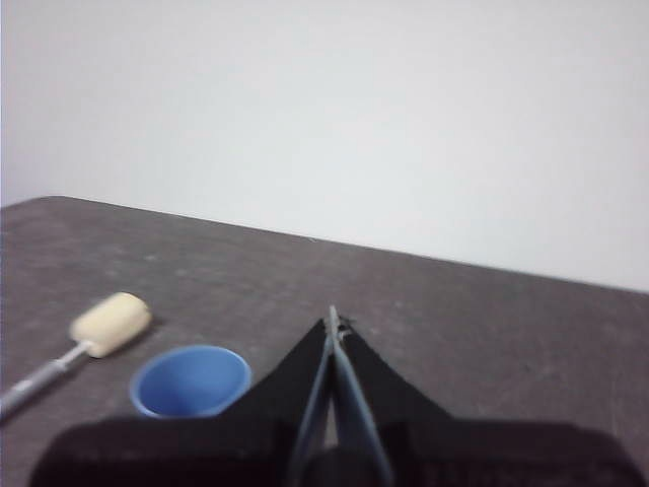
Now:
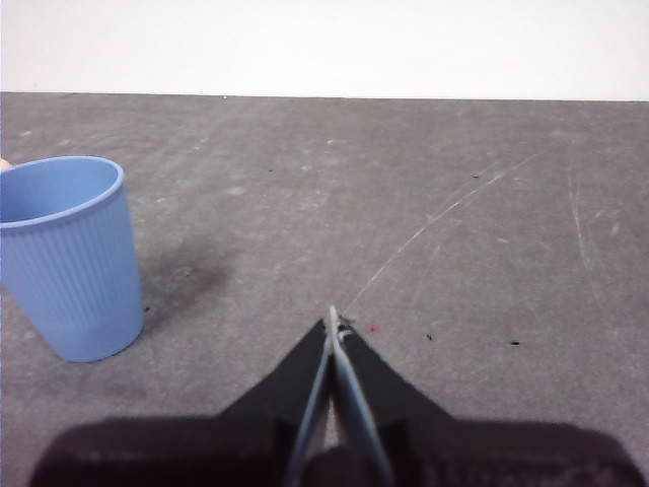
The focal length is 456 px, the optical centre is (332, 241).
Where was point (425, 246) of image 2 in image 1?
hidden
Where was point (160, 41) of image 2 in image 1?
[268, 191]
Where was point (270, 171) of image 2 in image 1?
hidden
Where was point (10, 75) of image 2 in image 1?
[142, 197]
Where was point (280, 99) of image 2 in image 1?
[358, 249]
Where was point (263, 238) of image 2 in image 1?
hidden
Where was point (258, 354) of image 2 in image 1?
out of view
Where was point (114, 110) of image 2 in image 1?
[221, 242]
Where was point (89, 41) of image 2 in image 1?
[212, 183]
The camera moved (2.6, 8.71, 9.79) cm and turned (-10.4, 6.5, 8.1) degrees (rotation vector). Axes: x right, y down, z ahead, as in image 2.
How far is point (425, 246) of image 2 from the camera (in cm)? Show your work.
Match in image 1: hidden, so can't triangulate
Estimated depth ~ 37.7 cm
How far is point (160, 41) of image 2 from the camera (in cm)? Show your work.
Match in image 1: (268, 191)
Lens distortion: small
Corrected for the turn = (268, 191) rotated by (10.4, -6.5, -8.1) degrees = (198, 117)
Parallax in y = 117 - 41 = 76 px
Pixels from centre = 117 - 241 = -124 px
Depth = (focal length * move down - pixels from centre * move ahead) / parallax = (456 * 8.71 - (-124) * 9.79) / 76 = (3971.76 - (-1213.96)) / 76 = 5185.72 / 76 = 68.2 cm
